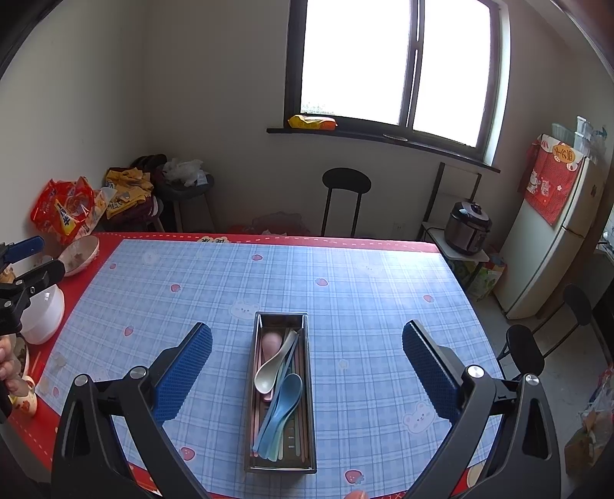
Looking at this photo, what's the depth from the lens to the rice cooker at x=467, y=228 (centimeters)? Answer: 109.2 cm
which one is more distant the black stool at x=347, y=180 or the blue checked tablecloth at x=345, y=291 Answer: the black stool
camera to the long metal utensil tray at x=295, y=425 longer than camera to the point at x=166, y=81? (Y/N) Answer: N
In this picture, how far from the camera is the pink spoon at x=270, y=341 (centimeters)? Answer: 40.5 cm
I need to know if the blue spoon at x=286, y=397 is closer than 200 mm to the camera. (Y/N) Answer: N
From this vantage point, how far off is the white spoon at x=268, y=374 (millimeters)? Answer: 351 mm
